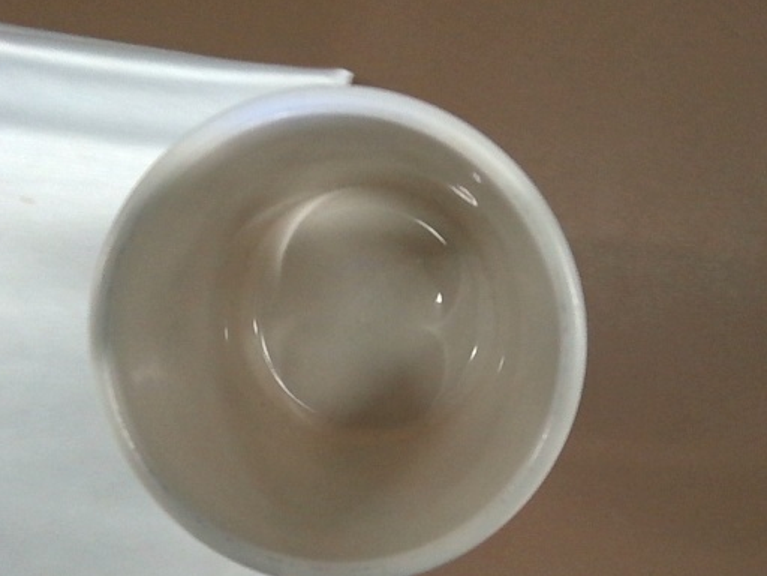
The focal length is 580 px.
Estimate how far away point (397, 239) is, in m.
0.19
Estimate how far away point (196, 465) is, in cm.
13.2
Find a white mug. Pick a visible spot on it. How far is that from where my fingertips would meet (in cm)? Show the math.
Where the fingertips would meet: pixel (349, 564), depth ≈ 16.4 cm
White mug: pixel (339, 327), depth ≈ 19.3 cm
Ahead = object depth - fingertip depth = 19.3 - 16.4 = 2.9 cm
Right of the fingertips ≈ -0.5 cm
Down from the fingertips ≈ -6.8 cm
Distance = √(ahead² + right² + down²) = √(2.9² + (-0.5)² + (-6.8)²) = 7.4 cm
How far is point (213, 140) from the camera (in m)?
0.11
